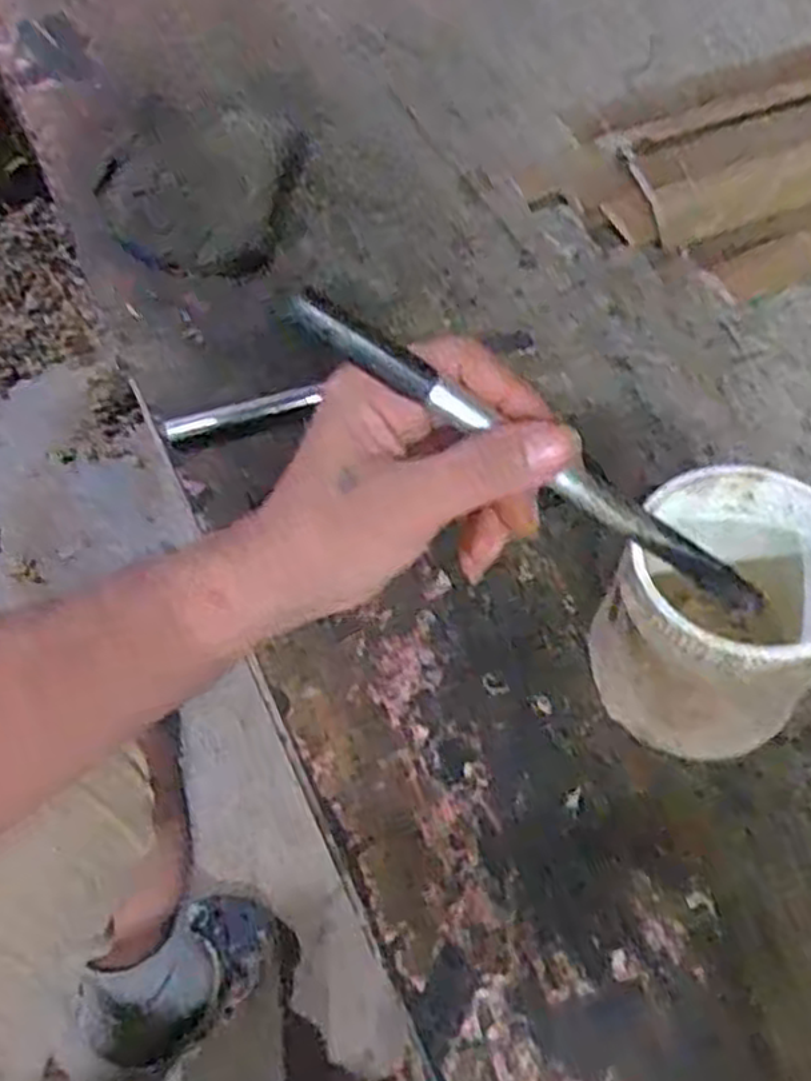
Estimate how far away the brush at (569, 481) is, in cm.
32.3
